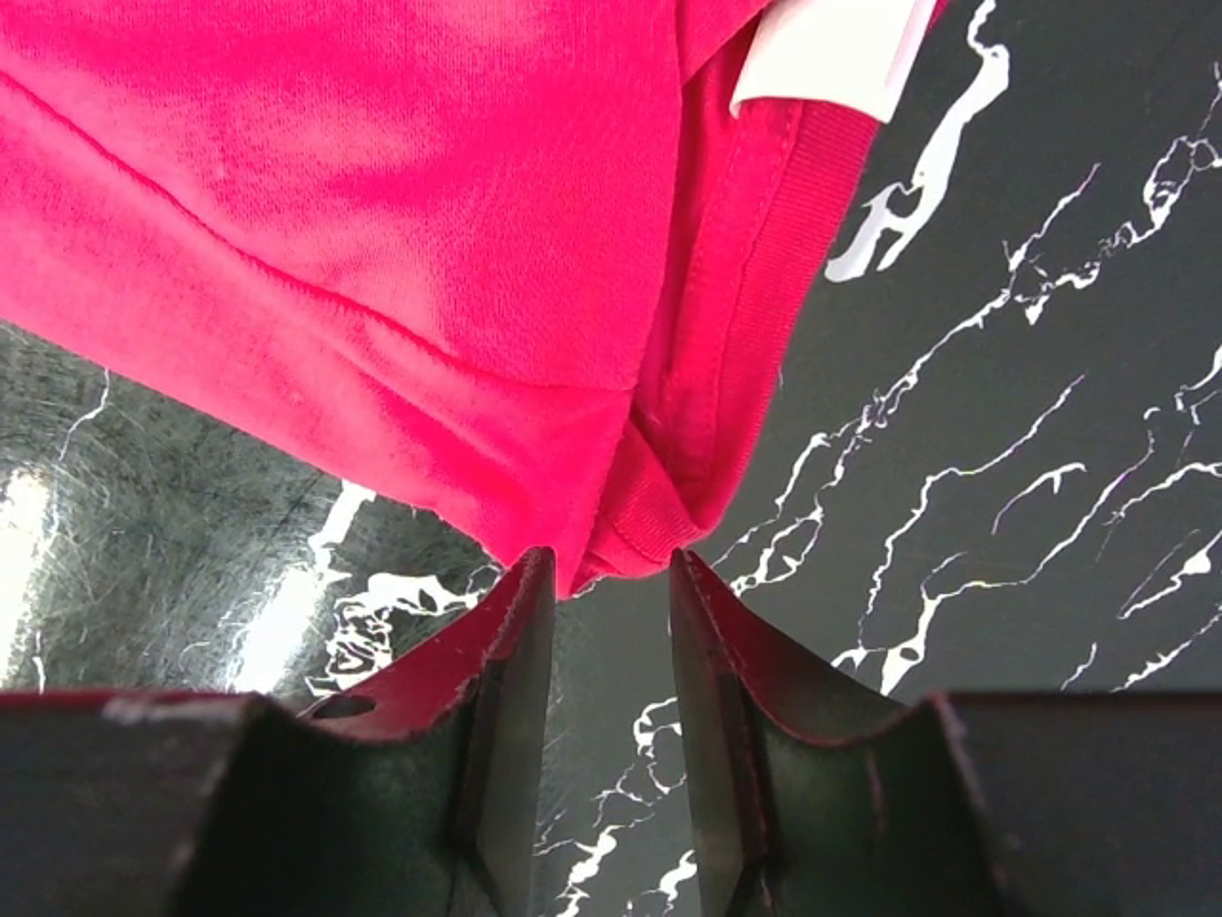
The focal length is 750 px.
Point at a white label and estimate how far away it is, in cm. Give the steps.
Position in the image: (846, 52)
Endpoints: (749, 54), (913, 61)
Apparent size = √((913 − 749)² + (61 − 54)²) = 164 px
Physical size ≈ 2.8 cm
Distance = focal length × physical size ÷ apparent size = 750 × 2.8 ÷ 164 = 12.8 cm
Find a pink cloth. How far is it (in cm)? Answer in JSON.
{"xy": [468, 249], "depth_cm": 13.3}
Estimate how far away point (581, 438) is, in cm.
15.8
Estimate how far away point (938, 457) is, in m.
0.187
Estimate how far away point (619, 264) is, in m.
0.141
